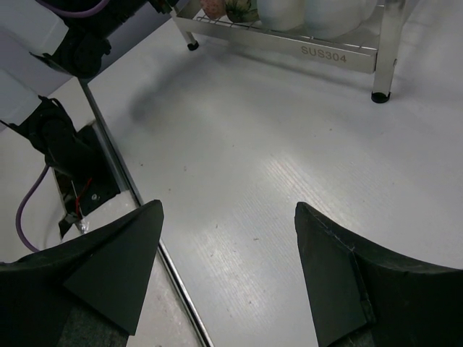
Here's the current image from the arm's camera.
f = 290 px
hmm, the rack leg at (x=388, y=32)... left of my hand or right?

Right.

What's the approach distance from the fingertips to the rack leg at (x=388, y=32)?

0.226 m.

